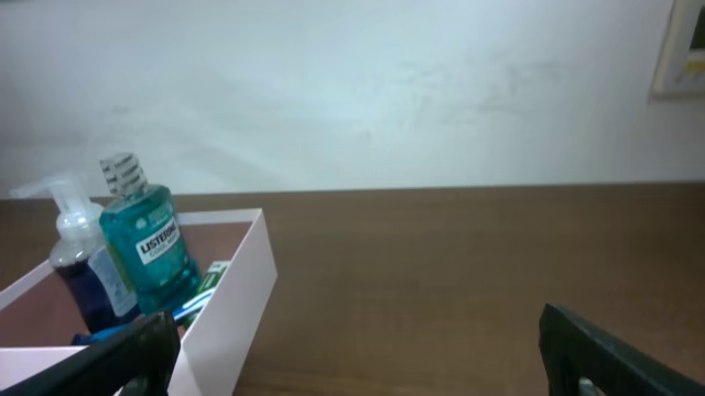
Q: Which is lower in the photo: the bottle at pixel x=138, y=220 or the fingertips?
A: the fingertips
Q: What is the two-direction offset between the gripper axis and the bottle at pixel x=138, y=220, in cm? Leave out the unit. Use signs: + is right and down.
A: (-20.4, 9.1)
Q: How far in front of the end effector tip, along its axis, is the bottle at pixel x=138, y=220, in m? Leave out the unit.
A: 0.227
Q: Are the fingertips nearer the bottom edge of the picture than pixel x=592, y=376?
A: no
